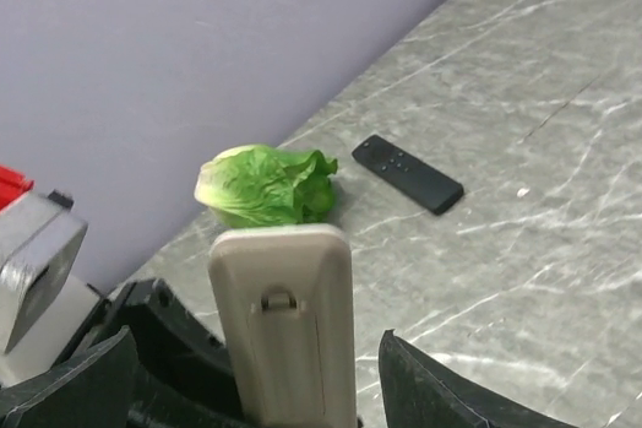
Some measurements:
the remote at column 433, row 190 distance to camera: 478 millimetres
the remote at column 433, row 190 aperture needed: 39 millimetres
